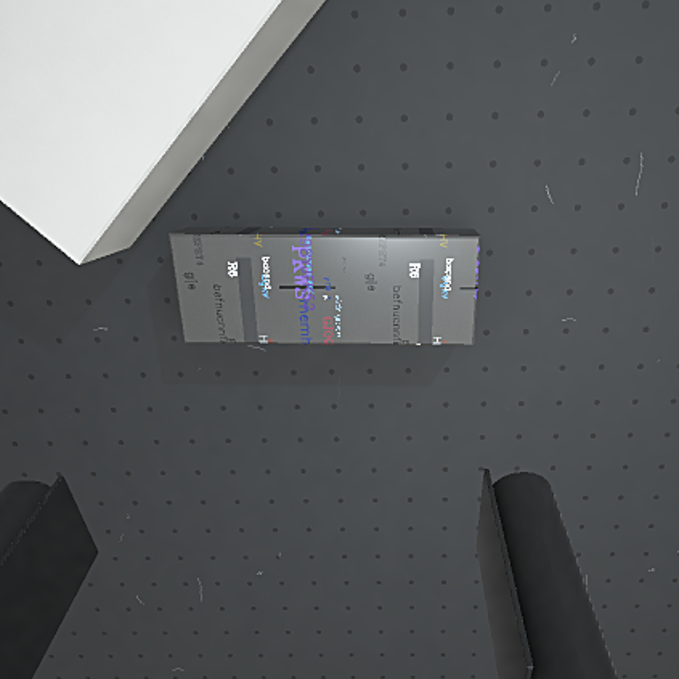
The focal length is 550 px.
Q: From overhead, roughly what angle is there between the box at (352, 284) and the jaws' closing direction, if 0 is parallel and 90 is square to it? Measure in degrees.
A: ~1 degree
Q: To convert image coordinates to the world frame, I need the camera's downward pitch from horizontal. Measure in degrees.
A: ~71 degrees
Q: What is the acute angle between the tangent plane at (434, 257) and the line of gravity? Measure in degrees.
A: ~90 degrees
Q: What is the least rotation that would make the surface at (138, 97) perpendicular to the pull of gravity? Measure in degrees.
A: ~0 degrees
